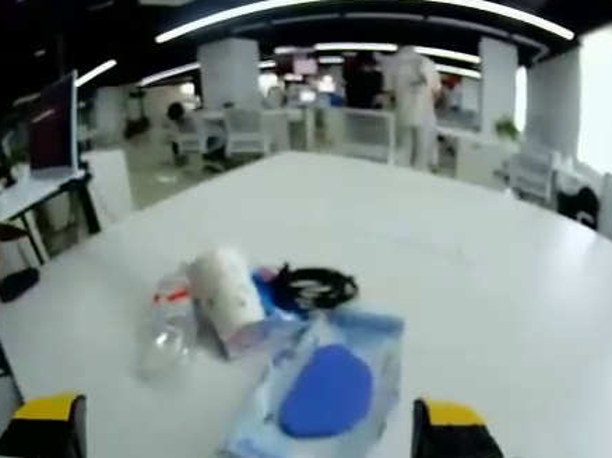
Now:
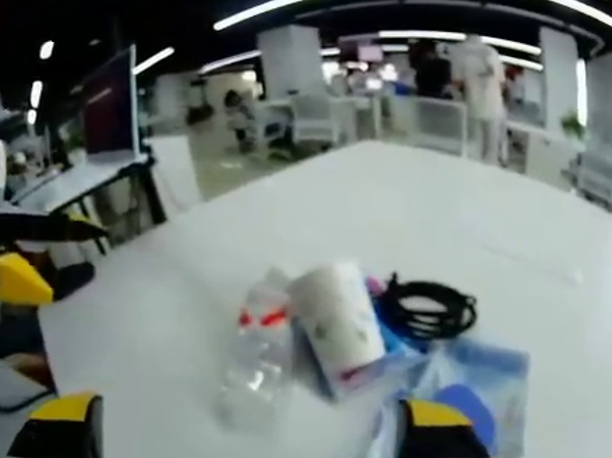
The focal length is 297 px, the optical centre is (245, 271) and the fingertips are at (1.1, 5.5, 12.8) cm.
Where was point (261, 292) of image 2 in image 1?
[172, 279]
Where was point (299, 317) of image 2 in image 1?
[196, 294]
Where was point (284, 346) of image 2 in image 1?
[186, 317]
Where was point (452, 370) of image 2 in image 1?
[331, 333]
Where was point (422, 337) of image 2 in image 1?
[306, 308]
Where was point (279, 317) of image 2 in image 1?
[182, 295]
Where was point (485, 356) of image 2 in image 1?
[361, 321]
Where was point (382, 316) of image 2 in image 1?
[272, 295]
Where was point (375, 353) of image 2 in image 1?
[254, 317]
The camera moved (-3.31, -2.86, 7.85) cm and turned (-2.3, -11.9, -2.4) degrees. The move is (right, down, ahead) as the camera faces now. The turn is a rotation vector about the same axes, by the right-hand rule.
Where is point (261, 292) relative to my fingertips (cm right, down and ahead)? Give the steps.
Match in image 1: (172, 279)
Lens distortion: too large to triangulate
Depth by eye ≈ 27.9 cm
Right of the camera = (x - centre x) × depth / focal length = (261 - 245) × 27.9 / 297 = 1.5 cm
Down from the camera = (y - centre y) × depth / focal length = (292 - 271) × 27.9 / 297 = 2.0 cm
From the fingertips = (right, down, depth) - fingertips = (1.5, 2.0, 27.9) - (1.1, 5.5, 12.8) = (0.4, -3.5, 15.1) cm
Between the fingers? no
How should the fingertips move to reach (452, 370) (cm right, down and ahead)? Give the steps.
Match in image 1: (331, 333)
Lens distortion: too large to triangulate
Depth by eye ≈ 21.1 cm
Right of the camera ≈ 18.8 cm
Down from the camera ≈ 9.0 cm
From the fingertips = (right, down, depth) - fingertips = (18.8, 9.0, 21.1) - (1.1, 5.5, 12.8) = (17.7, 3.5, 8.3) cm
Between the fingers? no
